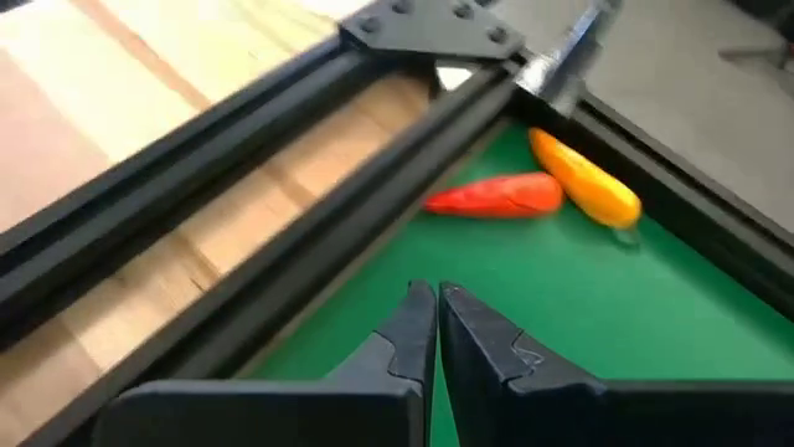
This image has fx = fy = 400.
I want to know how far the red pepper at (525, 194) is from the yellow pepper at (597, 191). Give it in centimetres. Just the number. 3.1
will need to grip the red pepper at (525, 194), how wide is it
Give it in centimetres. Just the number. 1.6
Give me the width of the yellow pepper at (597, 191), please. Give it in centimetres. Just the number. 1.7
